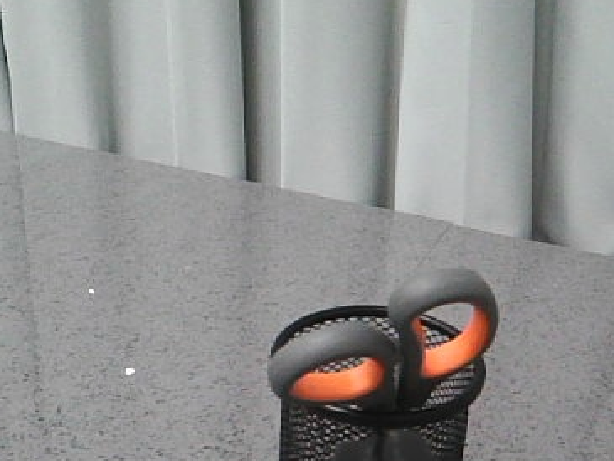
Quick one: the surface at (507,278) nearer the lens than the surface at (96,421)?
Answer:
nope
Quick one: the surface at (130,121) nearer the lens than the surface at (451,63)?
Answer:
nope
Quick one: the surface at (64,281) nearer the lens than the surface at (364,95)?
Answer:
yep
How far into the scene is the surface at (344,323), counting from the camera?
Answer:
about 283 mm
